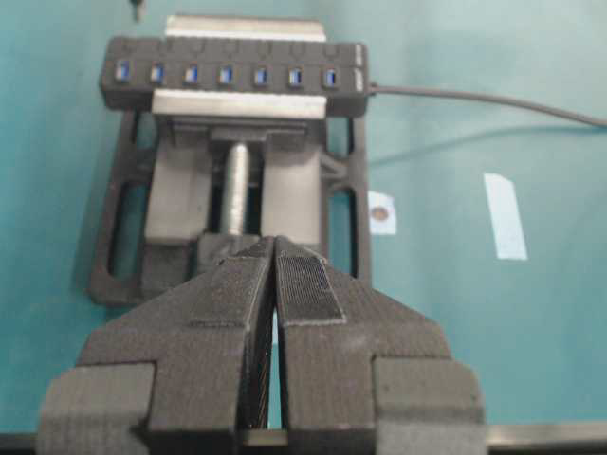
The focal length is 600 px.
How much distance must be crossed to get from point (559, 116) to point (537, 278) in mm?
124

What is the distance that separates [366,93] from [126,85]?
139 mm

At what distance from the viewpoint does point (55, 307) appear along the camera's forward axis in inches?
13.32

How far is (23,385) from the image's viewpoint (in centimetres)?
31.6

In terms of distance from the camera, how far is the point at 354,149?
39.2cm

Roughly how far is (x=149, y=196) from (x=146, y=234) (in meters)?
0.050

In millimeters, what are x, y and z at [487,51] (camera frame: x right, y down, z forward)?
(147, -129, 452)

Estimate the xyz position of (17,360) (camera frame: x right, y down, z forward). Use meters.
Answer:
(-0.147, 0.073, 0.322)

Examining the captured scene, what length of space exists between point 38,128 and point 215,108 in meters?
0.138

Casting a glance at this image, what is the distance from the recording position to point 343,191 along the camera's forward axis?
0.381 meters

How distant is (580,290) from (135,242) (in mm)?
266

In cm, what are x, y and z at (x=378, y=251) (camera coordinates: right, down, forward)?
(5.2, 1.7, 36.4)

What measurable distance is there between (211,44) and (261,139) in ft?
0.225

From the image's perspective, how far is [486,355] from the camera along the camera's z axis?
334mm

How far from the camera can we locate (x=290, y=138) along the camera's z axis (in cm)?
35.3

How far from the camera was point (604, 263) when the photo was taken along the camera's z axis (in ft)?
1.199

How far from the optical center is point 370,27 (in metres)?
0.460

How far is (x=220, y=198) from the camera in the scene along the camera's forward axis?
0.368m
